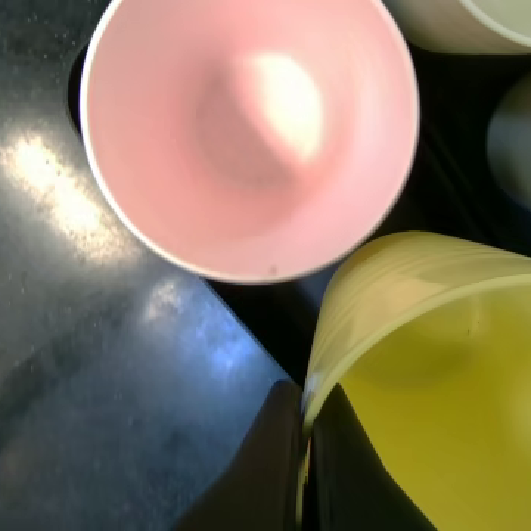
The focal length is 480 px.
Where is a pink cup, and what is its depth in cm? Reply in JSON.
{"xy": [282, 90], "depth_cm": 15.3}
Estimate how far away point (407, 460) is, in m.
0.133
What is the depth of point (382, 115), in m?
0.125
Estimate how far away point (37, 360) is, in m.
0.209
